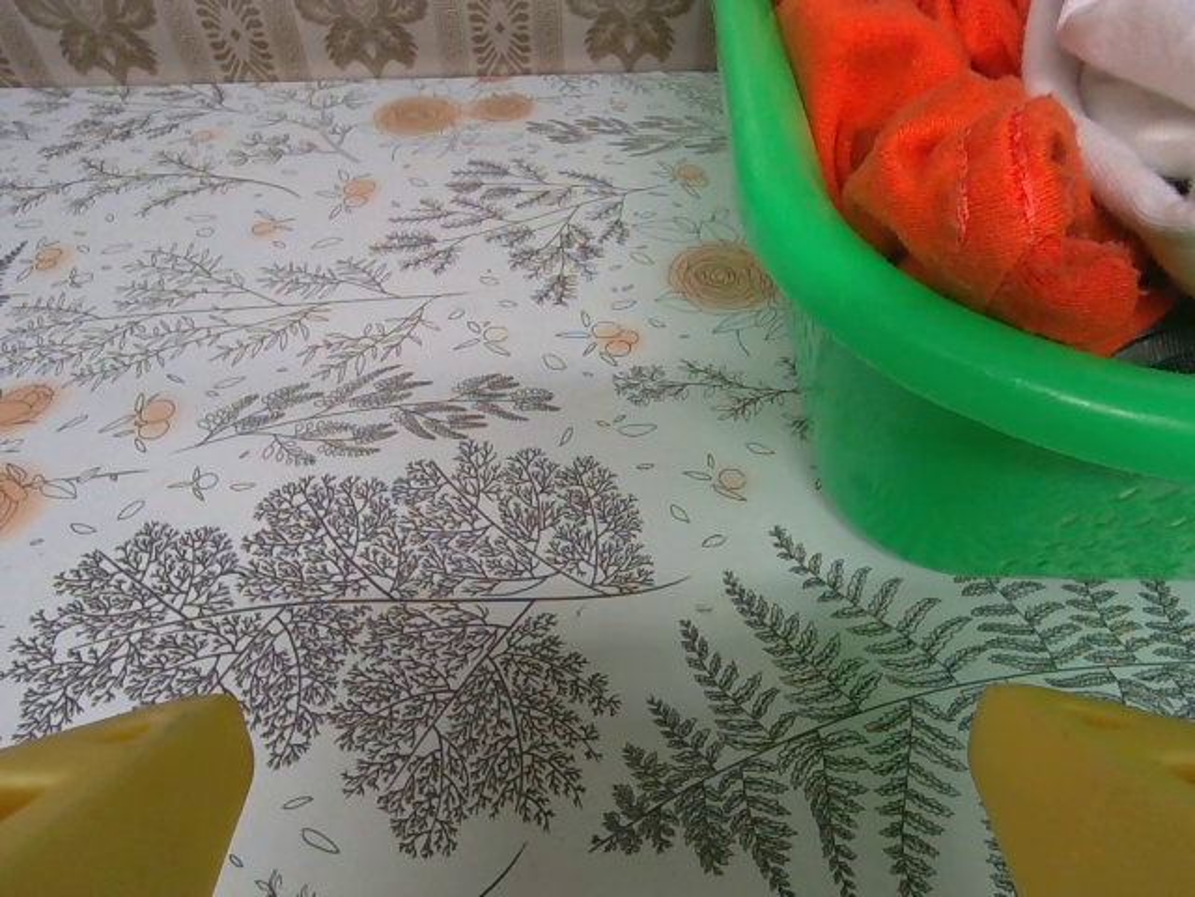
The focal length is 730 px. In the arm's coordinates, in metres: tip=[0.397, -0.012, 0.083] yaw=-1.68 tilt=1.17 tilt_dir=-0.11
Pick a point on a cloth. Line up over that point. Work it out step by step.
Cloth: pixel (953, 172)
Where the gripper would land: (612, 857)
Gap right in the image ≈ 0.047 m
Gap up in the image ≈ 0.055 m
Image right, in the arm's axes = (cos(yaw), sin(yaw)) = (cos(-1.68), sin(-1.68)) = (-0.109, -0.994)
Image up, in the arm's axes = (-sin(yaw), cos(yaw)) = (0.994, -0.109)
Move = gap right × image right + gap up × image up = 0.047 × (-0.109, -0.994) + 0.055 × (0.994, -0.109) = (0.050, -0.053) m
Target = tip + move = (0.397, -0.012) + (0.050, -0.053) = (0.447, -0.065) m
Length of the move = √(0.050² + (-0.053)²) = 0.073 m
Lined up before moving (within 0.02 m)? 0.073 ≥ 0.02, so no
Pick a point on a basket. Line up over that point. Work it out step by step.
Basket: pixel (984, 449)
Where the gripper would land: (612, 857)
Gap right in the image ≈ 0.069 m
Gap up in the image ≈ 0.051 m
Image right, in the arm's axes = (cos(yaw), sin(yaw)) = (cos(-1.68), sin(-1.68)) = (-0.109, -0.994)
Image up, in the arm's axes = (-sin(yaw), cos(yaw)) = (0.994, -0.109)
Move = gap right × image right + gap up × image up = 0.069 × (-0.109, -0.994) + 0.051 × (0.994, -0.109) = (0.043, -0.074) m
Target = tip + move = (0.397, -0.012) + (0.043, -0.074) = (0.440, -0.086) m
Length of the move = √(0.043² + (-0.074)²) = 0.086 m
Lined up before moving (within 0.02 m)? 0.086 ≥ 0.02, so no
